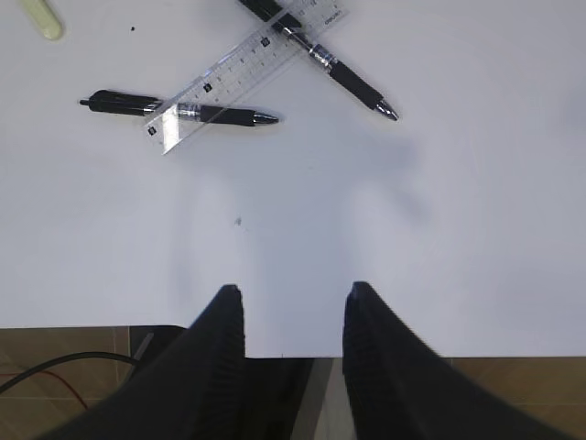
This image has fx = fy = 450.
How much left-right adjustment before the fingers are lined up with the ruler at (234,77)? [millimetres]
left by 34

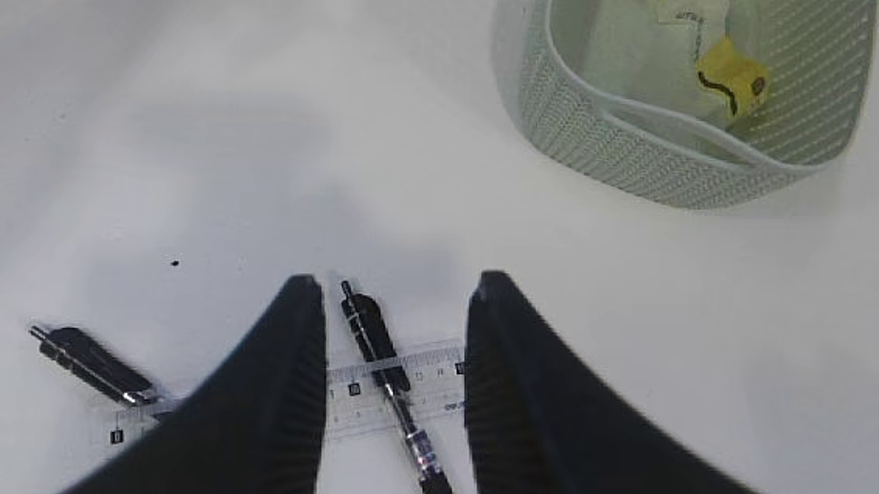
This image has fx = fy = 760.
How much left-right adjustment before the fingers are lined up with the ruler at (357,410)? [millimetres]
left by 13

